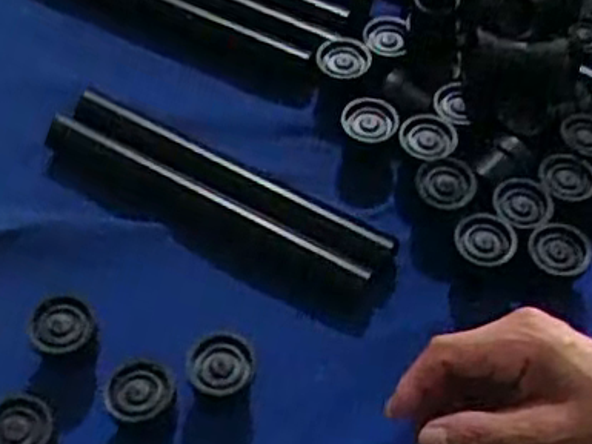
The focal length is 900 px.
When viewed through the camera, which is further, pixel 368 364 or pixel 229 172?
pixel 229 172

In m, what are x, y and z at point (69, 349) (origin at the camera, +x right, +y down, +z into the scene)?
(-0.116, 0.066, 0.467)

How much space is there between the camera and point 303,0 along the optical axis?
61.7cm

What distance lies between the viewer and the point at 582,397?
41.6cm

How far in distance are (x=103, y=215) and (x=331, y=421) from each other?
18.7cm

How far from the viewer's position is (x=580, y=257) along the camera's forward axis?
1.681ft

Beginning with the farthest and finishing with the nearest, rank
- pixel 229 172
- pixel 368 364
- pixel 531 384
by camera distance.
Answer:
pixel 229 172, pixel 368 364, pixel 531 384

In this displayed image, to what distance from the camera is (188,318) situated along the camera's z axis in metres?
0.48

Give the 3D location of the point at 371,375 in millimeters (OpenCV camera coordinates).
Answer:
(41, 83, 482)

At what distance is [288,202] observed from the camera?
1.775ft

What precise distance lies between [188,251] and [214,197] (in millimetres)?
35

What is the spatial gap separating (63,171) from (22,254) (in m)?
0.07

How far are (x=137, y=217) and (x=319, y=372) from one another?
5.84 inches

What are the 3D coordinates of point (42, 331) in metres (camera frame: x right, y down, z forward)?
(-0.130, 0.056, 0.464)

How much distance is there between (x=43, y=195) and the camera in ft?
1.81

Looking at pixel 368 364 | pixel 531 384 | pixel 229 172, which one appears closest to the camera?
pixel 531 384

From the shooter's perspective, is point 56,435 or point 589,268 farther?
point 589,268

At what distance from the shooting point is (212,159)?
0.55 m

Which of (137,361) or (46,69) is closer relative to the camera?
(137,361)

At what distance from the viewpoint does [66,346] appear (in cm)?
46.7

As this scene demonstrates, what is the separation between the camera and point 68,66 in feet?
1.87

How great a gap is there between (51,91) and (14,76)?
0.03 metres

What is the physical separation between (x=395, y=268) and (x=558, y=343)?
0.13m
